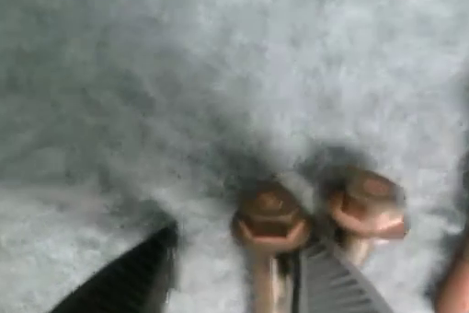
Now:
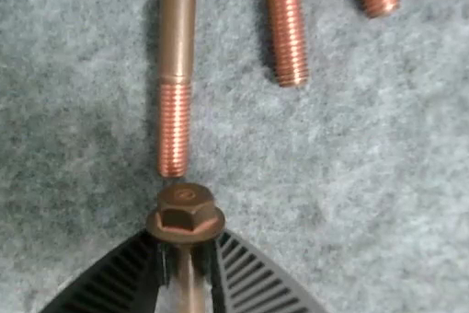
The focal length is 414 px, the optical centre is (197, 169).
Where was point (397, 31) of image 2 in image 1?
out of view
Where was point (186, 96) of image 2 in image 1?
out of view
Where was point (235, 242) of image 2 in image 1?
on the gripper
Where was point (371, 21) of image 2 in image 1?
out of view
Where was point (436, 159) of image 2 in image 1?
out of view
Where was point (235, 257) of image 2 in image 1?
on the gripper
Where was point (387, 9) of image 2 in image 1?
out of view
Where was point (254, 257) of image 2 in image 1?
on the gripper
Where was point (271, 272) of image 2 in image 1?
on the gripper
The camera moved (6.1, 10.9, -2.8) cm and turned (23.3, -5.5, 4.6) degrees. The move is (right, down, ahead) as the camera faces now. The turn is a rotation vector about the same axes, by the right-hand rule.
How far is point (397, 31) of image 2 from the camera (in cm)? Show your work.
Same point in image 1: out of view, so can't triangulate
Depth ≈ 11.8 cm
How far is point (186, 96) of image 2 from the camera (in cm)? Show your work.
Same point in image 1: out of view, so can't triangulate
Depth ≈ 11.9 cm
